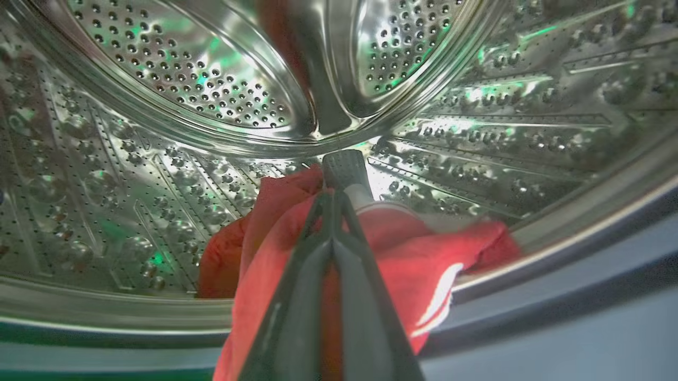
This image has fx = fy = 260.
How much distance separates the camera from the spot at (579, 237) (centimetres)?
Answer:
13.0cm.
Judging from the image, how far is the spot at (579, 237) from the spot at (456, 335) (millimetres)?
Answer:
82mm.
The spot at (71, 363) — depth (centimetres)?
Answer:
11.9cm.
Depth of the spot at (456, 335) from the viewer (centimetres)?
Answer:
13.1cm.
